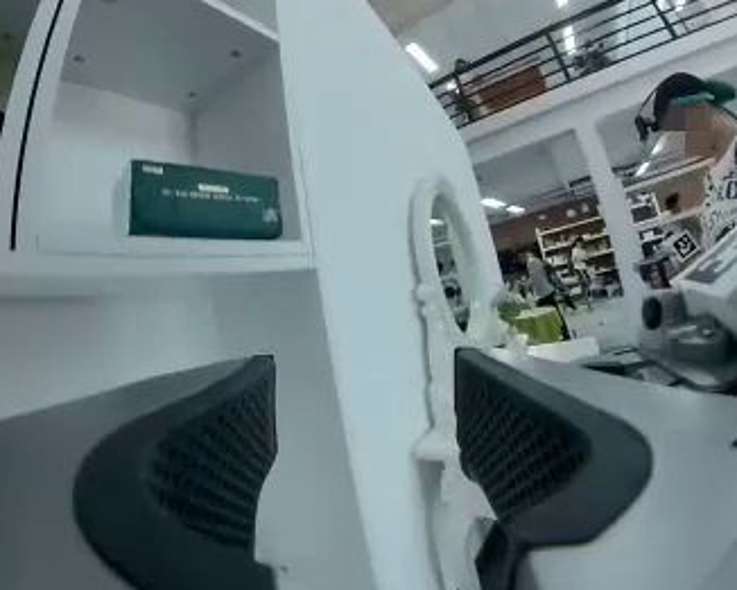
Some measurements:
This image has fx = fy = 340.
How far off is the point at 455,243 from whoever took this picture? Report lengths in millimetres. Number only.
1519

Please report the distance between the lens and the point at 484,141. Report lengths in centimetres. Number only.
373.4

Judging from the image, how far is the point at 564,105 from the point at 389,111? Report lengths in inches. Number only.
124.8

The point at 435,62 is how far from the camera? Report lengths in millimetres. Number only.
4825

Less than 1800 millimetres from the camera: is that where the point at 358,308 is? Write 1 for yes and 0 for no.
1

